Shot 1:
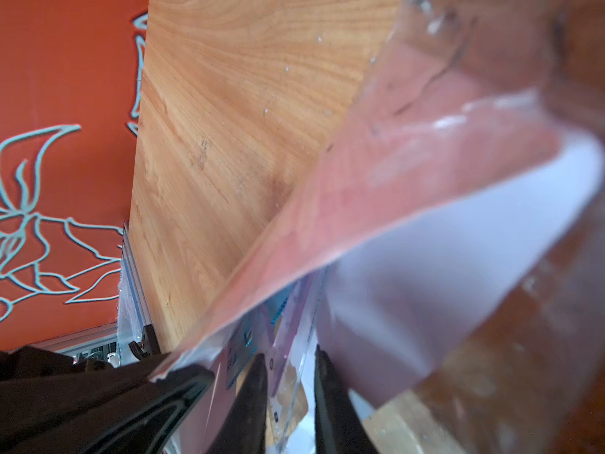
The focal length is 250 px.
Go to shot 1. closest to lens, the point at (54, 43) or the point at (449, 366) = the point at (449, 366)
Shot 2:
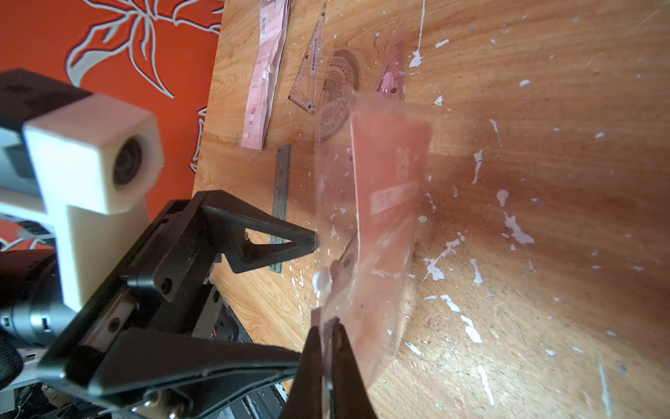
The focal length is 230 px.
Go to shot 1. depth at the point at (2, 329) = 46 cm
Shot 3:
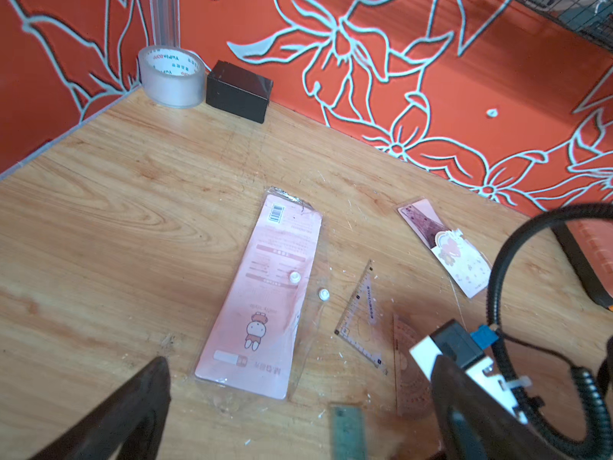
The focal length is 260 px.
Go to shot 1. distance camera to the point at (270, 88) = 14 cm
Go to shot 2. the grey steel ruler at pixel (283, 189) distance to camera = 32 cm
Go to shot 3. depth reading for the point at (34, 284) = 22 cm
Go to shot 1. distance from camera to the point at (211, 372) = 10 cm
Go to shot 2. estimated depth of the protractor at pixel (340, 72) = 26 cm
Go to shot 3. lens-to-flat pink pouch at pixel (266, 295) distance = 28 cm
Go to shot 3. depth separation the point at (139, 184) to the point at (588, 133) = 19 cm
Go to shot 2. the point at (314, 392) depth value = 6 cm
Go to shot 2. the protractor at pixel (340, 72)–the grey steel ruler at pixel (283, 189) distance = 15 cm
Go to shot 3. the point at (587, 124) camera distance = 49 cm
